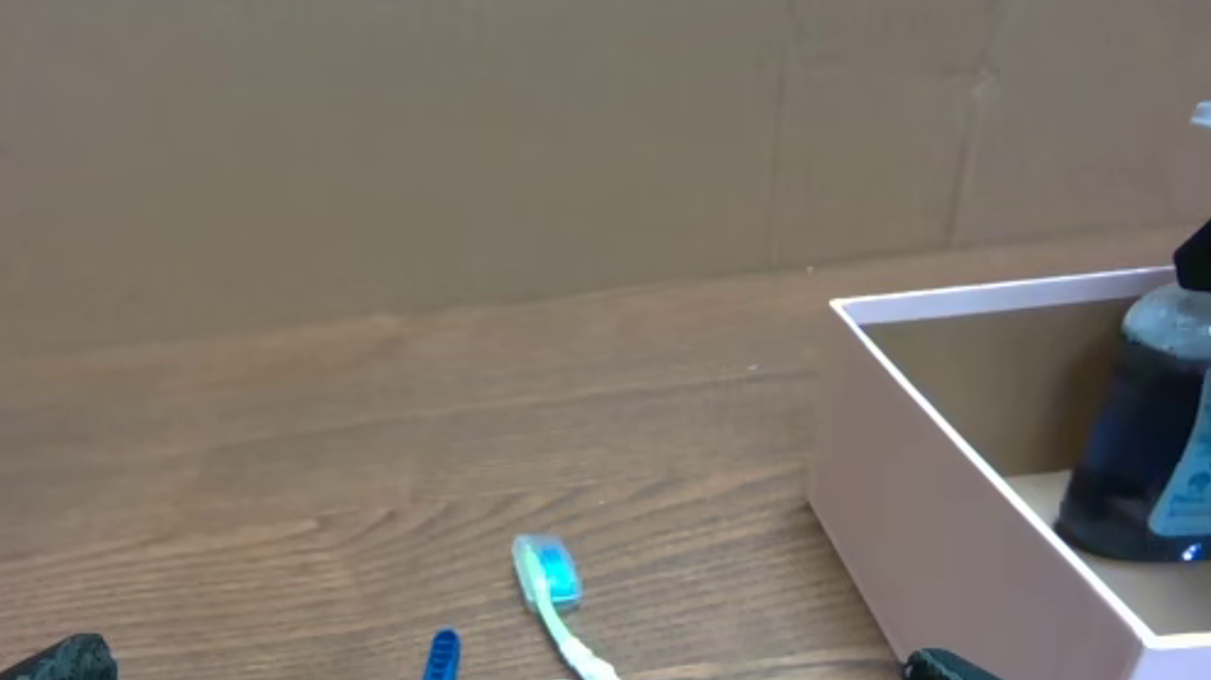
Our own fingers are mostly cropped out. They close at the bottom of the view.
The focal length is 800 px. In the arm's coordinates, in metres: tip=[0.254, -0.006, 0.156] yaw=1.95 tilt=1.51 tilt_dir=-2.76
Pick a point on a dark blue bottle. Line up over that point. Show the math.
Dark blue bottle: at (1173, 431)
Going straight down, the gripper lands: below the image
Gap right in the image: about 0.236 m
Gap up in the image: about 0.179 m
Image right, in the arm's axes = (cos(yaw), sin(yaw)) = (cos(1.95), sin(1.95)) = (-0.370, 0.929)
Image up, in the arm's axes = (-sin(yaw), cos(yaw)) = (-0.929, -0.370)
Move = gap right * image right + gap up * image up = 0.236 * (-0.370, 0.929) + 0.179 * (-0.929, -0.370) = (-0.254, 0.153) m
Goal = tip + move = (0.254, -0.006) + (-0.254, 0.153) = (0.000, 0.147) m
Length of the move = sqrt((-0.254)^2 + 0.153^2) = 0.297 m
Lined up before the move (within 0.02 m)? 0.297 >= 0.02, so no
